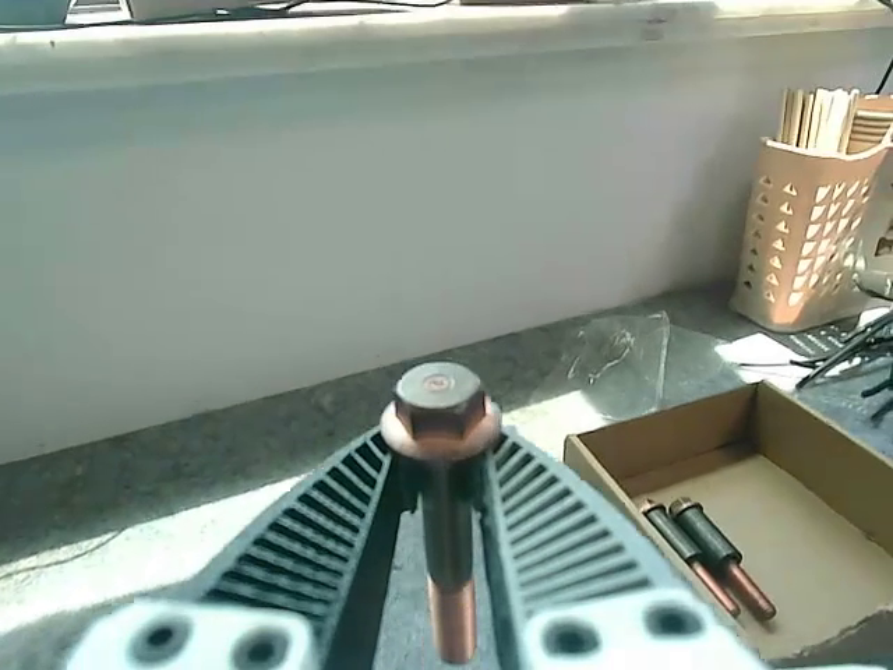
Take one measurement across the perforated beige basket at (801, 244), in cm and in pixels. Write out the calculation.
Real size: about 15.7 cm
Edge pixels: (795, 329), (819, 154)
Size in pixels = sqrt((819 - 795)^2 + (329 - 154)^2) = 177 px
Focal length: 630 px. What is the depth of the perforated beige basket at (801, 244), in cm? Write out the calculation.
Distance = focal length * real size / size in pixels = 630 * 15.7 / 177 = 55.9 cm
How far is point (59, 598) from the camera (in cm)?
34.2
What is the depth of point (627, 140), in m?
0.546
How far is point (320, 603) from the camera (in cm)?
8.3
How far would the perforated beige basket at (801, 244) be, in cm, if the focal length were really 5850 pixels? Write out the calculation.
Distance = focal length * real size / size in pixels = 5850 * 15.7 / 177 = 518.9 cm
